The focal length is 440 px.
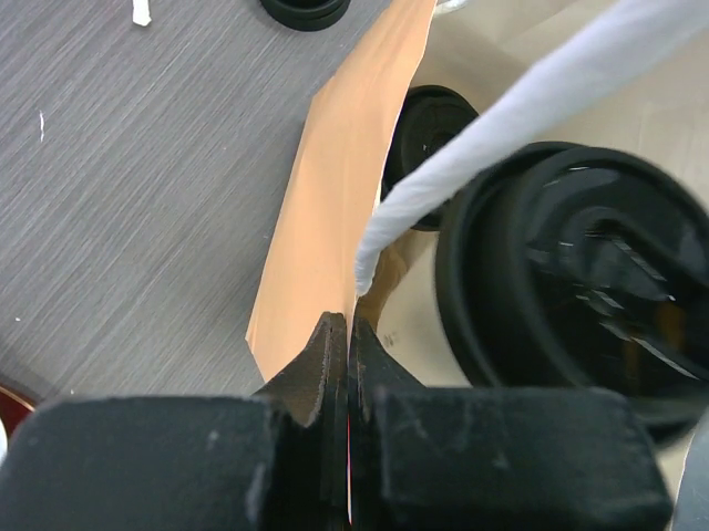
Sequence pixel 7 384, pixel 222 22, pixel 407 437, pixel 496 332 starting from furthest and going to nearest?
1. pixel 222 22
2. pixel 7 384
3. pixel 496 332
4. pixel 407 437

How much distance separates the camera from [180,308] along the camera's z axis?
371 mm

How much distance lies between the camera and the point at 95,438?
0.105ft

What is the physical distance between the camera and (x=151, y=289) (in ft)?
1.205

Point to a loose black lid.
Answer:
[305, 11]

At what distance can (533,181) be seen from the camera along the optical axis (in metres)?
0.105

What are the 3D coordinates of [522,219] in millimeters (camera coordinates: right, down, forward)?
(38, -11, 99)

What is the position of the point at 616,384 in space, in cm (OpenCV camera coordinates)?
(6.0, 2.7, 9.9)

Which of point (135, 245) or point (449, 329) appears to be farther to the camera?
point (135, 245)

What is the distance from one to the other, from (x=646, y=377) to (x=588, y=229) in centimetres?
3.7

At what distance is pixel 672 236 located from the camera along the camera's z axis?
115 millimetres

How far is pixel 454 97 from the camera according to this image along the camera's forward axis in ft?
0.905

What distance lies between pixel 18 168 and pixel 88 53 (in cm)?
11.2

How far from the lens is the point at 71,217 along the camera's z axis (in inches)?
14.05

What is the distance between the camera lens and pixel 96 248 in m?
0.360

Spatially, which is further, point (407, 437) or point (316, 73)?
point (316, 73)

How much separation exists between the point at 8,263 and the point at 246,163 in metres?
0.208

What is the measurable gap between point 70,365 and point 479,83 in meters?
0.379
